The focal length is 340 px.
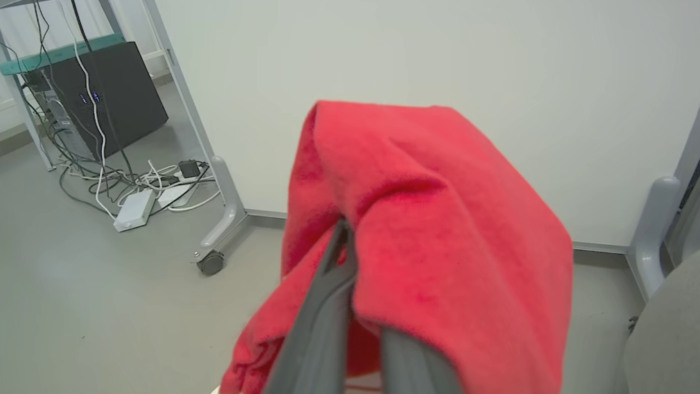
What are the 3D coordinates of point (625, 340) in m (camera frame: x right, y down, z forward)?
(0.482, 0.252, 0.549)

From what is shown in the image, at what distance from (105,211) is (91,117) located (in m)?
0.517

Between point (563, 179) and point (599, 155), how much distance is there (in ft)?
0.227

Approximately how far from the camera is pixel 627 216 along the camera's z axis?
1.940 ft

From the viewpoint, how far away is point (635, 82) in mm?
476

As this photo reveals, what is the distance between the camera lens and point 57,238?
1143mm

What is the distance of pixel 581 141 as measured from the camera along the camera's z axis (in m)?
0.550

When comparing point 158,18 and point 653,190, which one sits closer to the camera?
point 653,190

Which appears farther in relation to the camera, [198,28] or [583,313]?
[198,28]

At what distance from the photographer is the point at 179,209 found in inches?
46.37

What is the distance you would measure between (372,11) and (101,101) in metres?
1.523

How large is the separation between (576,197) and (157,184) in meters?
1.362

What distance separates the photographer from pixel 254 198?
92.6 cm

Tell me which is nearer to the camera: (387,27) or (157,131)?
(387,27)

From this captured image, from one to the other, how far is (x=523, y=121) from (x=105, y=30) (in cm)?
211.0

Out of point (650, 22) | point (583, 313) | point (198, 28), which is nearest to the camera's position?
point (650, 22)

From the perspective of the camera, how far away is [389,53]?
588 mm

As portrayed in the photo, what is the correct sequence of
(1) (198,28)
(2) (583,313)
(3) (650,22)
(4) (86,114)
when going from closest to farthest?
(3) (650,22) < (2) (583,313) < (1) (198,28) < (4) (86,114)

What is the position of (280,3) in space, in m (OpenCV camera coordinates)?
(-0.123, -0.341, 0.609)

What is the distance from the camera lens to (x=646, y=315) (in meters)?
0.386

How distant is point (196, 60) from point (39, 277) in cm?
81.1

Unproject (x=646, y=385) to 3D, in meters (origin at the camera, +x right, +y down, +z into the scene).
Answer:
(0.328, 0.208, 0.339)

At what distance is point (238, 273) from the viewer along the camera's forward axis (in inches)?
33.89
